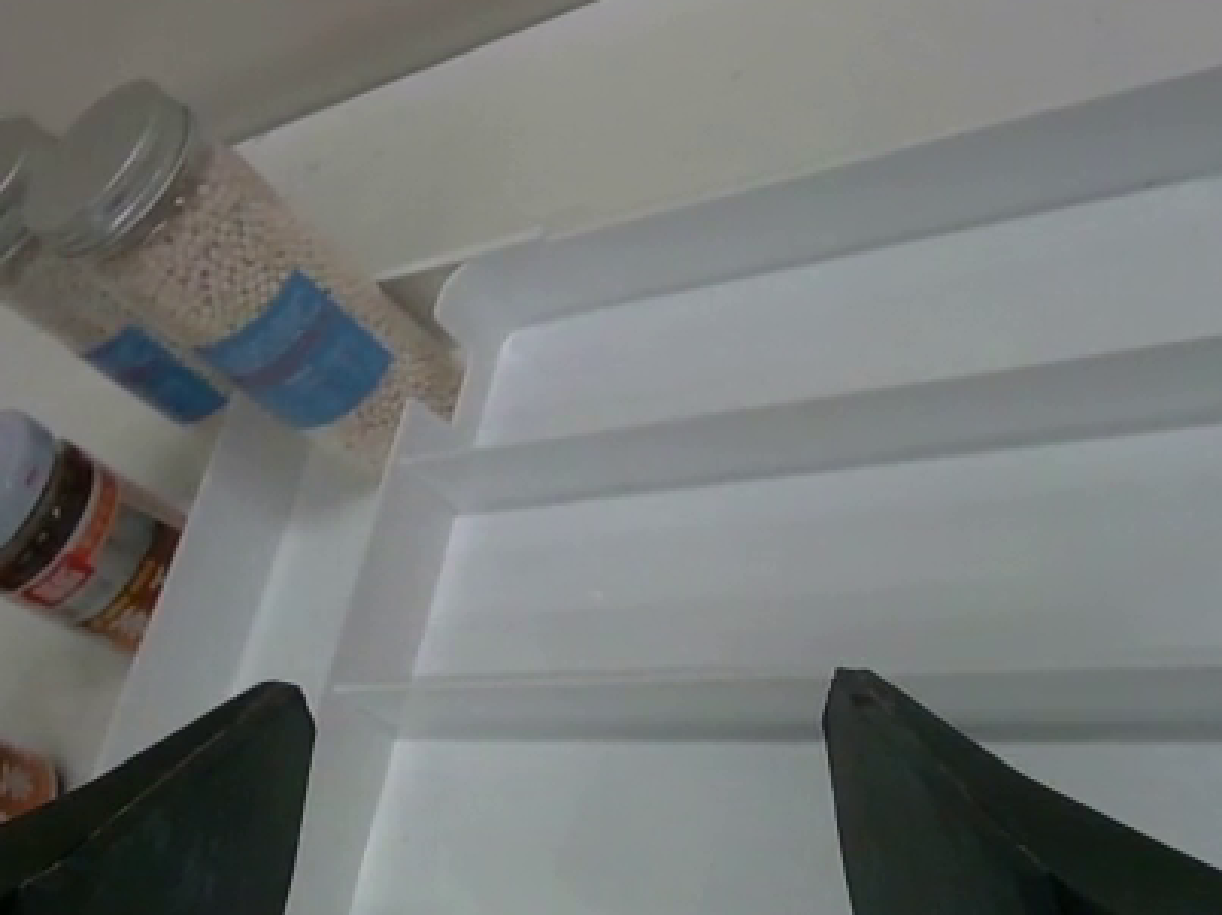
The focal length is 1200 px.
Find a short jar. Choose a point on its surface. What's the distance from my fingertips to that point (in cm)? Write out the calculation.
Where the fingertips would meet: pixel (565, 702), depth ≈ 14.9 cm
Short jar: pixel (25, 513), depth ≈ 40.9 cm
Ahead = object depth - fingertip depth = 40.9 - 14.9 = 26.0 cm
Right of the fingertips ≈ -19.5 cm
Down from the fingertips ≈ -3.1 cm
Total distance = √(ahead² + right² + down²) = √(26.0² + (-19.5)² + (-3.1)²) = 32.6 cm
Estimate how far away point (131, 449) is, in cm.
56.1
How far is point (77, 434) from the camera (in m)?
0.599
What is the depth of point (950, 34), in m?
0.405
